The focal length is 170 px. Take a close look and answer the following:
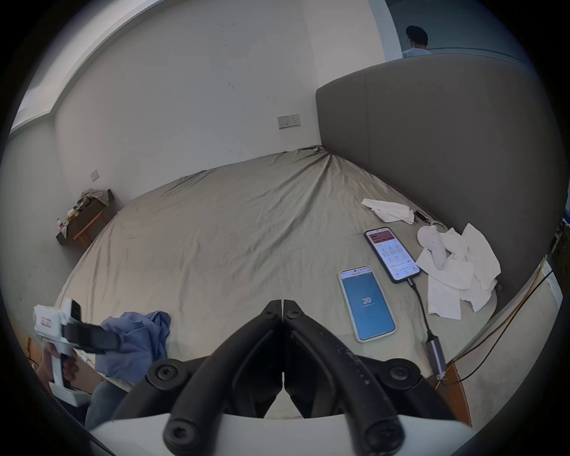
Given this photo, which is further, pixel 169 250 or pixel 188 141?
pixel 188 141

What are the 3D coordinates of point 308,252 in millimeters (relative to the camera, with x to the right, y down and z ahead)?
(54, 57, 394)

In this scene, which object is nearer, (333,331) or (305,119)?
(333,331)

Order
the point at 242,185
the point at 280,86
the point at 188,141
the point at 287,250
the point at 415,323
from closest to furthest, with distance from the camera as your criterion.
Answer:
the point at 415,323
the point at 287,250
the point at 242,185
the point at 280,86
the point at 188,141

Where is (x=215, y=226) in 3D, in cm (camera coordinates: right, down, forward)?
(-23.8, -0.6, 54.9)

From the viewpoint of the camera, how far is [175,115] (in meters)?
0.982

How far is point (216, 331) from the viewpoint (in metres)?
0.263

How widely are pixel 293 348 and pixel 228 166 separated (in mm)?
1378

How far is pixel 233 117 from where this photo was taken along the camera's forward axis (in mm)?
1101

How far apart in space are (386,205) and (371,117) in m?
0.396

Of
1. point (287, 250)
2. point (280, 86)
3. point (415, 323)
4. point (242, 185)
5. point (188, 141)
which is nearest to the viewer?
point (415, 323)

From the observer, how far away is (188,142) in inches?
44.88

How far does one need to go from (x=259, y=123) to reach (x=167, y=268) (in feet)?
3.990

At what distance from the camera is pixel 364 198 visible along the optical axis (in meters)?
0.549

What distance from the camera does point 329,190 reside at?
0.626 m

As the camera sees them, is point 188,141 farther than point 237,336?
Yes

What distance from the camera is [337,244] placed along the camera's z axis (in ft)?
1.309

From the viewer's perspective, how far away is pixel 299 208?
1.810ft

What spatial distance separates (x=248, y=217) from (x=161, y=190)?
3.796ft

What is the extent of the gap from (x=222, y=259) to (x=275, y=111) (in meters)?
1.225

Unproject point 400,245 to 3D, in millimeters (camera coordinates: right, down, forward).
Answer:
(281, 42, 347)

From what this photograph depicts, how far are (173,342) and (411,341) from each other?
17.28 inches

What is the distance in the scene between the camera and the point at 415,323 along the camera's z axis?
0.205 meters
